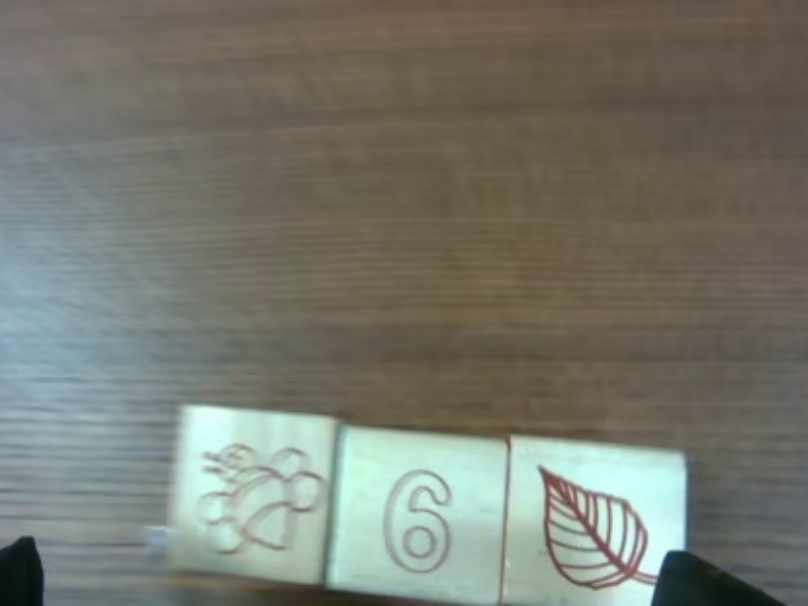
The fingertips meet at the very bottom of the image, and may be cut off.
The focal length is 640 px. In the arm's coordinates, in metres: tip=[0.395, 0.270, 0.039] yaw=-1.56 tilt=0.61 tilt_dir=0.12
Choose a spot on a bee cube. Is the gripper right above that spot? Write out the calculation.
Bee cube: pixel (251, 476)
Where the gripper would land: (354, 563)
Offset right in the picture ≈ -0.019 m
Offset up in the picture ≈ 0.015 m
Picture right, in the arm's axes = (cos(yaw), sin(yaw)) = (cos(-1.56), sin(-1.56)) = (0.011, -1.000)
Picture up, in the arm's axes = (-sin(yaw), cos(yaw)) = (1.000, 0.011)
Move = offset right × picture right + offset up × picture up = -0.019 × (0.011, -1.000) + 0.015 × (1.000, 0.011) = (0.015, 0.019) m
Goal = tip + move = (0.395, 0.270) + (0.015, 0.019) = (0.410, 0.289) m
Distance to move = √(0.015² + 0.019²) = 0.024 m
Lined up (within 0.02 m)? 0.024 ≥ 0.02, so no
